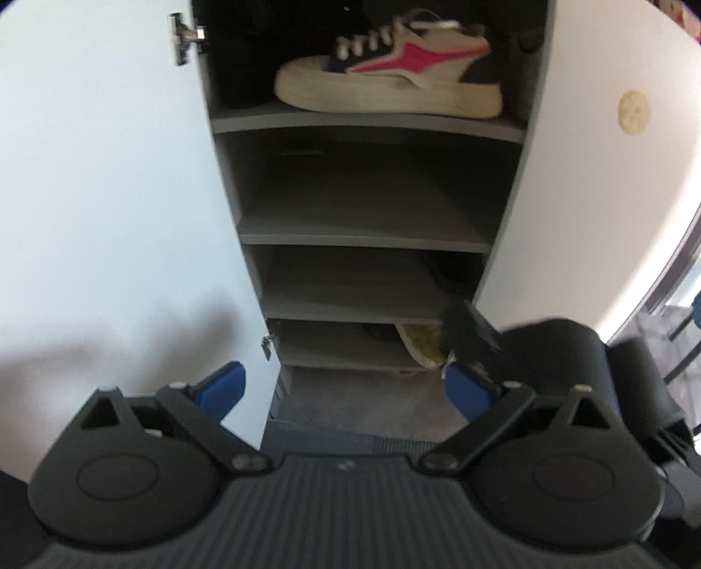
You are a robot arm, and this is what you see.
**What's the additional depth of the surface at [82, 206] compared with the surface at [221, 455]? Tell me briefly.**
4.9 in behind.

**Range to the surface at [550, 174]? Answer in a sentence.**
Its depth is about 11.2 in.

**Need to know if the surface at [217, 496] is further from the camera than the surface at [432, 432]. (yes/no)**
no

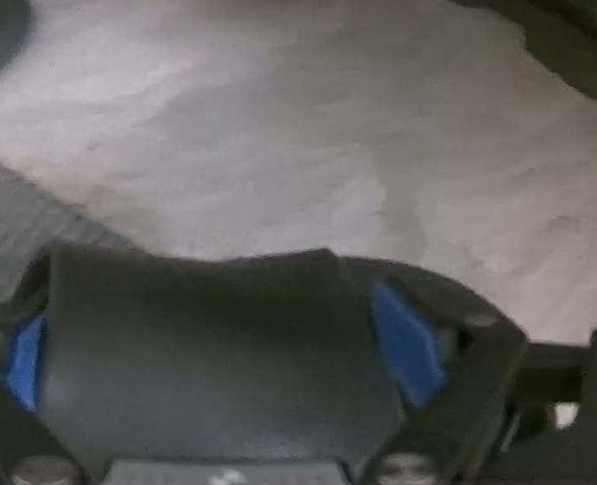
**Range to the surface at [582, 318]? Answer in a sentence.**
Its depth is about 11.4 in.

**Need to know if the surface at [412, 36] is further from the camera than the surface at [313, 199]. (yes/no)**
yes

